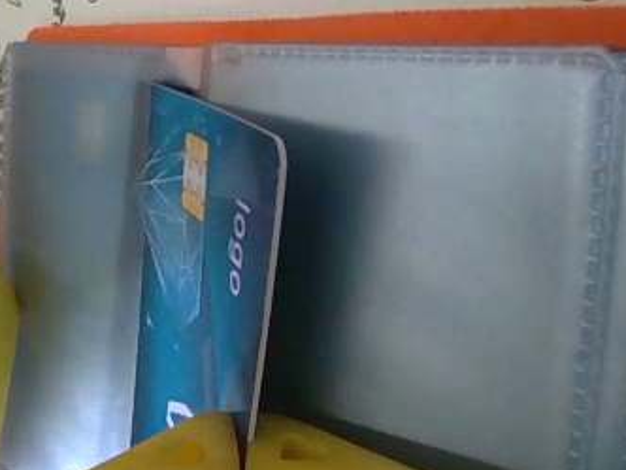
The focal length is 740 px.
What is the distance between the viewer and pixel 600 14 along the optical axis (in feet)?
0.258

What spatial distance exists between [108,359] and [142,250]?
2.4 centimetres

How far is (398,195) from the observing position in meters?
0.089

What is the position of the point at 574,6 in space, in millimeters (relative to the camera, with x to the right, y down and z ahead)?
(28, -25, 80)

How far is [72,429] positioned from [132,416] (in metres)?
0.024

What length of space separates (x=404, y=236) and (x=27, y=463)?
0.111 m

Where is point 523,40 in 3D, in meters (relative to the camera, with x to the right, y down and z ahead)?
(0.023, -0.022, 0.084)

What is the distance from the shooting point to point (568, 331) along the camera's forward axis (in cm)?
7.7

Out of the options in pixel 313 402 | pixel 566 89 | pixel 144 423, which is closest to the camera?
pixel 566 89

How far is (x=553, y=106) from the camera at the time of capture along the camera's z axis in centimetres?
7.6

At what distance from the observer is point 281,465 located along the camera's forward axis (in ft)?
0.258

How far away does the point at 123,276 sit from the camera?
0.414 feet

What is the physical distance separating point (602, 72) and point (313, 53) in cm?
3.5

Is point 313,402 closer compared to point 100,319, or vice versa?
point 313,402

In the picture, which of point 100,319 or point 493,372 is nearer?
point 493,372

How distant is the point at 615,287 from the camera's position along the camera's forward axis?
7.4 cm

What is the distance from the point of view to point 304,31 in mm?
104

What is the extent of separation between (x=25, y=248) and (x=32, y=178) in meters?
0.015

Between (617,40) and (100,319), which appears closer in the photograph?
(617,40)

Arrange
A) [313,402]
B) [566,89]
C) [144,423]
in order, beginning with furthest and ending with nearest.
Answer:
[144,423]
[313,402]
[566,89]

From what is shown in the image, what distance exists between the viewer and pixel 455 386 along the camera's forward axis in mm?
86

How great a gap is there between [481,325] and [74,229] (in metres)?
0.084

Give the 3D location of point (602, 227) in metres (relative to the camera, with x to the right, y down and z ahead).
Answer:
(0.028, -0.001, 0.075)
